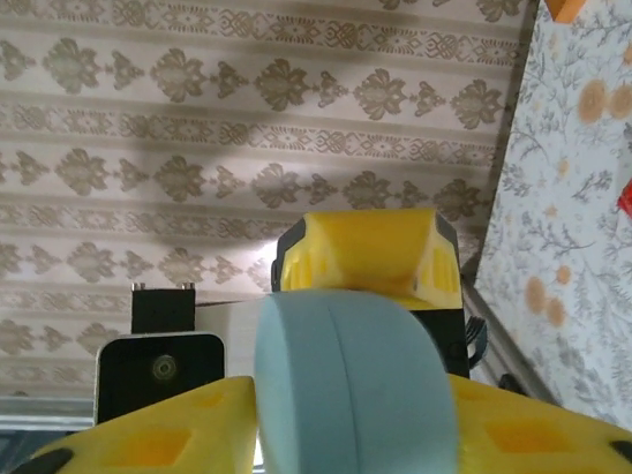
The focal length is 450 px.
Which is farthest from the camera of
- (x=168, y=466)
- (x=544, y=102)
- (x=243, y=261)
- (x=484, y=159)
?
(x=243, y=261)

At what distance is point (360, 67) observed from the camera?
0.59 metres

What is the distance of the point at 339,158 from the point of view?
641 mm

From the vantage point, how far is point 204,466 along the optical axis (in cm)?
6.2

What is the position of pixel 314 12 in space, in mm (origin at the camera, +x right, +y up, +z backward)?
(-2, 289, -568)

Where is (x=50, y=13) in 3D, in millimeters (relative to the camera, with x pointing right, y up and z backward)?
(-331, 279, -560)

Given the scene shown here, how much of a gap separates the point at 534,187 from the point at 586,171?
0.286 feet

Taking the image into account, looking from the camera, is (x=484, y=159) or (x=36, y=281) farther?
(x=36, y=281)

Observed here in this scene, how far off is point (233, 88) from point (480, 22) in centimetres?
33.9

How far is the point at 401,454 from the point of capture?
0.06 meters

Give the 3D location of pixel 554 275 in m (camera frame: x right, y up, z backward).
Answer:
(0.239, -0.038, -0.441)

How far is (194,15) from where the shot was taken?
566 mm

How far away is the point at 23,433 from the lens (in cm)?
78.5

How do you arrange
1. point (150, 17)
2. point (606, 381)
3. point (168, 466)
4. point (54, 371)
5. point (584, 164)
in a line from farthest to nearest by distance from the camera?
point (54, 371) > point (150, 17) > point (584, 164) > point (606, 381) > point (168, 466)

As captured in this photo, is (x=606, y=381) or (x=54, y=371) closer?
(x=606, y=381)

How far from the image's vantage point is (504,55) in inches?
23.25

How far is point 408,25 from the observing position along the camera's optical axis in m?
0.58

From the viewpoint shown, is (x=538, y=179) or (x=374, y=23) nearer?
(x=538, y=179)

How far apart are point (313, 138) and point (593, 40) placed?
13.86 inches

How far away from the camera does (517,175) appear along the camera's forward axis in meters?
0.53

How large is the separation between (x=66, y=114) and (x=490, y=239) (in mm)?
592

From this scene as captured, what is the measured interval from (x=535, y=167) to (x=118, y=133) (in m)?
0.54

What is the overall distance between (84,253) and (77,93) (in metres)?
0.23
